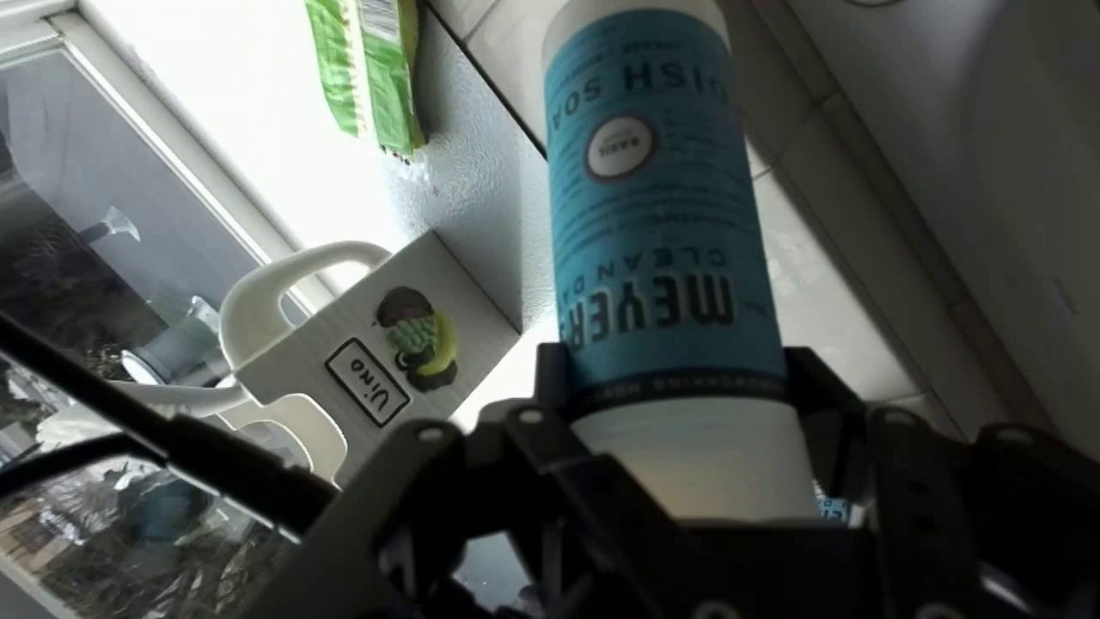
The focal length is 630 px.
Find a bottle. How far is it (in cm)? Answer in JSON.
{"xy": [681, 409], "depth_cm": 13.0}
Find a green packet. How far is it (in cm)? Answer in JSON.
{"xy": [364, 28], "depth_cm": 36.2}
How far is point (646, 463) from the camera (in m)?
0.129
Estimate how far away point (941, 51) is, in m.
0.325
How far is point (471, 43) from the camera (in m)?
0.361
